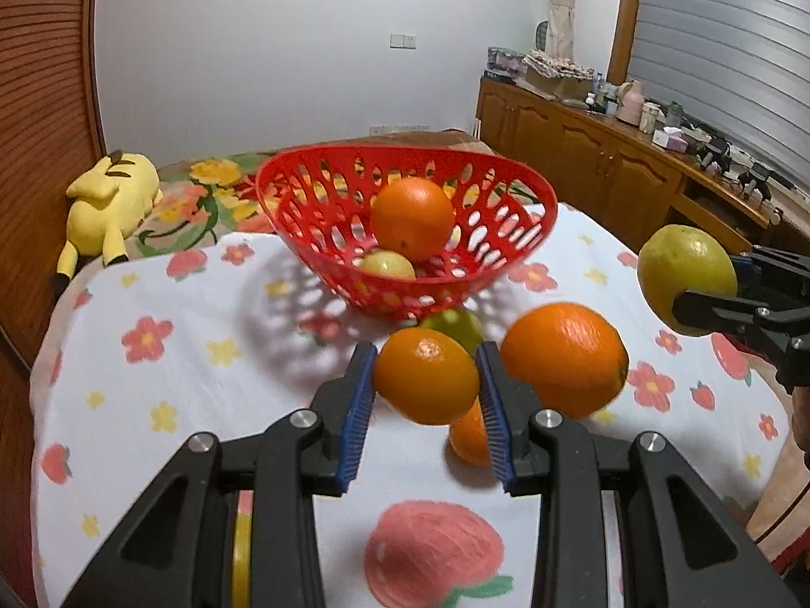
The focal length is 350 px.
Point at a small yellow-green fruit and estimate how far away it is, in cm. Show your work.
Position in the image: (388, 264)
Edge pixels: (361, 259), (414, 269)
Size in the image = √((414 - 361)² + (269 - 259)²) = 54 px
Real size ≈ 4.3 cm
Distance from the camera = focal length × real size / size in the image = 350 × 4.3 / 54 = 27.9 cm
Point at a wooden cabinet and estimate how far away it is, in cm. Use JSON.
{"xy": [593, 155], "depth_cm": 150.1}
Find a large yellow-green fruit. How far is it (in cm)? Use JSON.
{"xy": [688, 275], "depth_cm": 14.4}
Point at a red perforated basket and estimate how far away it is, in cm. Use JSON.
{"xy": [319, 178], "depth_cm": 33.3}
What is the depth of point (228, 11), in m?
1.280
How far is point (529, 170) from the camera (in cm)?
31.8
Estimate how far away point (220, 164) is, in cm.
110.2
